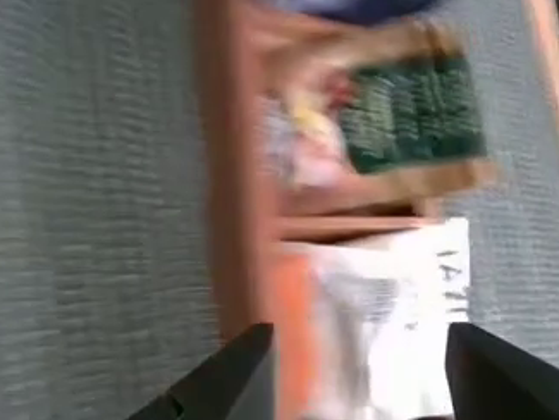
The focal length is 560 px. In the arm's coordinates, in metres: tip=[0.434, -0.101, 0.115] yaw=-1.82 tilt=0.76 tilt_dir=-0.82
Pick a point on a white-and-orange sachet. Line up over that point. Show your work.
White-and-orange sachet: pixel (386, 326)
Spot straight below the gripper: (198, 369)
Error right in the image ≈ 0.056 m
Error up in the image ≈ 0.014 m
Image right, in the arm's axes = (cos(yaw), sin(yaw)) = (cos(-1.82), sin(-1.82)) = (-0.247, -0.969)
Image up, in the arm's axes = (-sin(yaw), cos(yaw)) = (0.969, -0.247)
Move = error right · image right + error up · image up = 0.056 · (-0.247, -0.969) + 0.014 · (0.969, -0.247) = (0.000, -0.058) m
Target = tip + move = (0.434, -0.101) + (0.000, -0.058) = (0.434, -0.159) m
Distance to move = √(0.000² + (-0.058)²) = 0.058 m
Lined up already (within 0.02 m)? 0.058 ≥ 0.02, so no
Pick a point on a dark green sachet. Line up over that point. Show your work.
Dark green sachet: pixel (420, 102)
Spot straight below the gripper: (198, 369)
Error right in the image ≈ 0.062 m
Error up in the image ≈ 0.097 m
Image right, in the arm's axes = (cos(yaw), sin(yaw)) = (cos(-1.82), sin(-1.82)) = (-0.247, -0.969)
Image up, in the arm's axes = (-sin(yaw), cos(yaw)) = (0.969, -0.247)
Move = error right · image right + error up · image up = 0.062 · (-0.247, -0.969) + 0.097 · (0.969, -0.247) = (0.079, -0.084) m
Target = tip + move = (0.434, -0.101) + (0.079, -0.084) = (0.513, -0.185) m
Distance to move = √(0.079² + (-0.084)²) = 0.115 m
Lined up already (within 0.02 m)? 0.115 ≥ 0.02, so no
